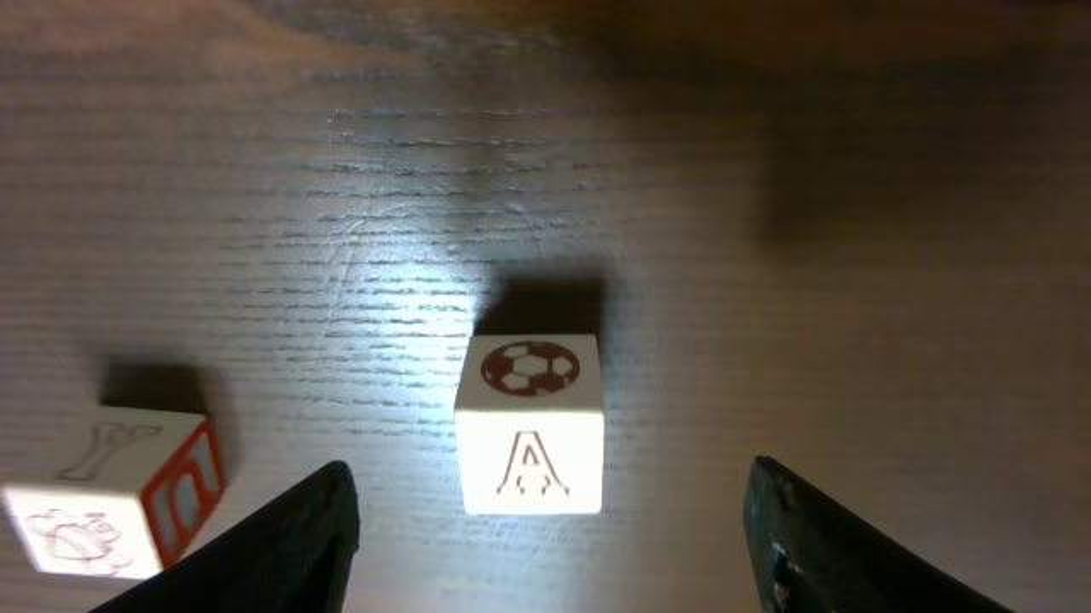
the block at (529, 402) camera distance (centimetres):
11
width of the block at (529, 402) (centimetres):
3
